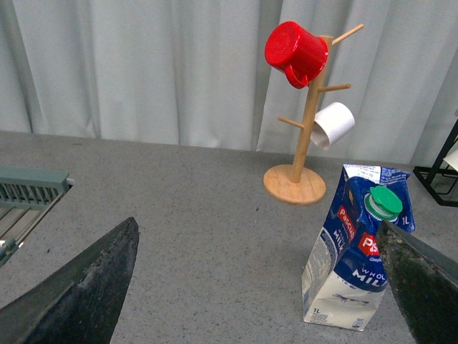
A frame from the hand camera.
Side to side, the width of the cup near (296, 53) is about 2.6 in.
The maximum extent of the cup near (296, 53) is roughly 3.6 in.
